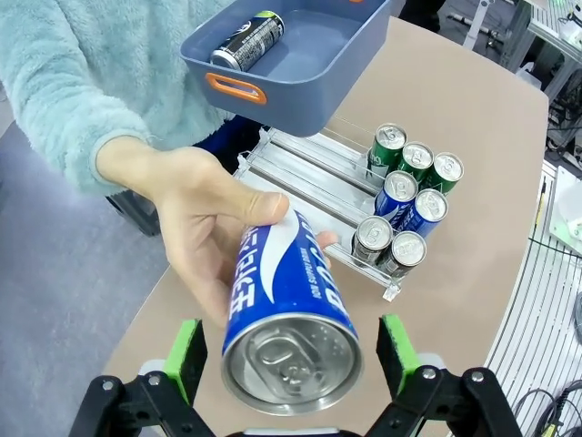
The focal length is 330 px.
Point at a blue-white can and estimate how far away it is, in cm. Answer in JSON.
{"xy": [395, 198], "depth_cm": 46.0}
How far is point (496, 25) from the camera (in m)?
2.132
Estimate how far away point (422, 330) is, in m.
0.517
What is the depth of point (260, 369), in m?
0.137
